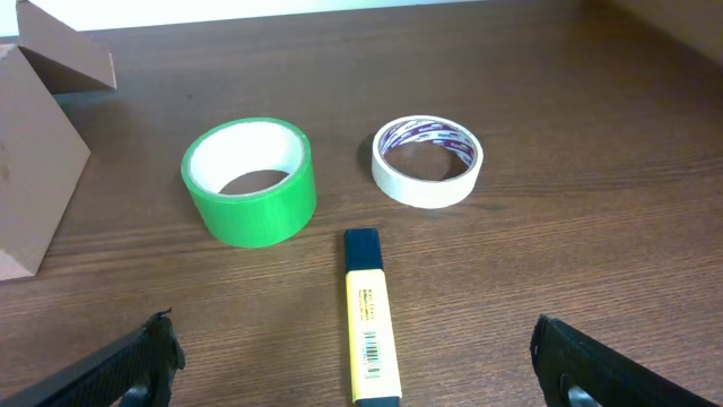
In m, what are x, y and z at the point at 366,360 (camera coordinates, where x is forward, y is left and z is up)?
(0.200, -0.005, -0.086)

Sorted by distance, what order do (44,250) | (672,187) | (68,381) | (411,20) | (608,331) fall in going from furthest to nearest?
1. (411,20)
2. (672,187)
3. (44,250)
4. (608,331)
5. (68,381)

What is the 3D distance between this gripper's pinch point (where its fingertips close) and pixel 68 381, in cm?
5.9

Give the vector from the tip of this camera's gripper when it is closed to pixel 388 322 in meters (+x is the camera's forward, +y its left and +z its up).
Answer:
(0.118, -0.018, -0.035)

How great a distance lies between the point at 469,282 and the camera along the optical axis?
249 mm

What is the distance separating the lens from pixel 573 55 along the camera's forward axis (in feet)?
1.542

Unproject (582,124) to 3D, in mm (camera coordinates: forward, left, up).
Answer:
(371, -228, 79)

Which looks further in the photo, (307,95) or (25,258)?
(307,95)

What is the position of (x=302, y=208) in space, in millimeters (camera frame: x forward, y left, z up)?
(265, 40, -5)

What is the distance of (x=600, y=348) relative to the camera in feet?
0.242

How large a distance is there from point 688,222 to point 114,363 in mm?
376

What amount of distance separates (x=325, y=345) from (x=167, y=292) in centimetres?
11.2

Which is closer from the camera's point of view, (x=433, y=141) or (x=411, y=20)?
(x=433, y=141)

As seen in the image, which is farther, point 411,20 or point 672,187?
point 411,20

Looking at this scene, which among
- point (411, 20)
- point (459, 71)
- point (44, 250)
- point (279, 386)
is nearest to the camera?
point (279, 386)

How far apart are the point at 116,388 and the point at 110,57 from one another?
0.428 meters

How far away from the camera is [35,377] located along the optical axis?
0.677 feet

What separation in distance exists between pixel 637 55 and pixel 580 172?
27.7cm

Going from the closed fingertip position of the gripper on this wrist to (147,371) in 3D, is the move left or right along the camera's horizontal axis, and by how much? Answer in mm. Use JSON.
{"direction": "left", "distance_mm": 47}

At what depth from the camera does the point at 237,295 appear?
0.791 ft

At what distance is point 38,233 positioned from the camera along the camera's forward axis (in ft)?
0.837

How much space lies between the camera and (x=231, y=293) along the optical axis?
0.242 metres

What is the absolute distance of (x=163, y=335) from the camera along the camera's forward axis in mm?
88

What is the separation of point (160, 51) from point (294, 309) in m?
0.410

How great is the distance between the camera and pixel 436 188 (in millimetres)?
280

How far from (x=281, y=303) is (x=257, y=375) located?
0.149 ft

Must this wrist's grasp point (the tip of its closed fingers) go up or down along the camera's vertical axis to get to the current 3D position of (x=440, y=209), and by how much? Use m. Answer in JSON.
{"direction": "up", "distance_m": 0.029}
